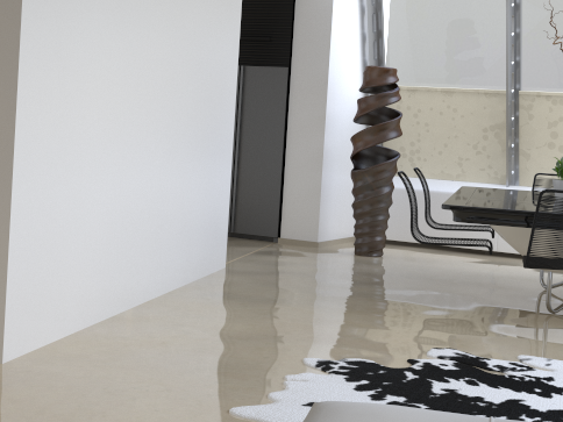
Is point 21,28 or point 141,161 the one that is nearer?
point 21,28

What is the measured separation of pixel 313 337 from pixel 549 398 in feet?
5.03

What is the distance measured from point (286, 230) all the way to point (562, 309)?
3.77 meters

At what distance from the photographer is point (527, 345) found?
19.5 ft

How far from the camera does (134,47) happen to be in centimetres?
606

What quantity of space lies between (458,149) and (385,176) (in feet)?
5.47

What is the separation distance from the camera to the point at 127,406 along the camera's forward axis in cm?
419

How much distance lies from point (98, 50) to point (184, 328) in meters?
1.62

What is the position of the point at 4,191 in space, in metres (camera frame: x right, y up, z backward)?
(-1.26, 0.09, -4.72)

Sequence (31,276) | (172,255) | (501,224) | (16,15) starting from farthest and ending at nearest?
(172,255) > (501,224) > (31,276) > (16,15)

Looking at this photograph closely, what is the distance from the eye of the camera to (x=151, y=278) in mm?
6715

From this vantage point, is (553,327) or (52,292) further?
(553,327)

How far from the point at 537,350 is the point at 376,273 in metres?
2.94

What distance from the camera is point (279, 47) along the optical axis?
10.5m

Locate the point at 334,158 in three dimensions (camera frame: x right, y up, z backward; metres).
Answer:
(0.55, 0.54, -10.58)

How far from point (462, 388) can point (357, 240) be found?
205 inches

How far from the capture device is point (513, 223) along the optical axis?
20.6 ft

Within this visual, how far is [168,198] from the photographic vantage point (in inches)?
272

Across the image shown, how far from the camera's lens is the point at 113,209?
5.96m

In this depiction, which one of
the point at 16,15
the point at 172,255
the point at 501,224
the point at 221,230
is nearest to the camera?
the point at 16,15

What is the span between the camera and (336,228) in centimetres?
1079

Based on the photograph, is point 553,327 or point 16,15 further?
point 553,327

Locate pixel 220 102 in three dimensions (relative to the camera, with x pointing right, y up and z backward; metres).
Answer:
(-0.47, 0.84, -7.95)
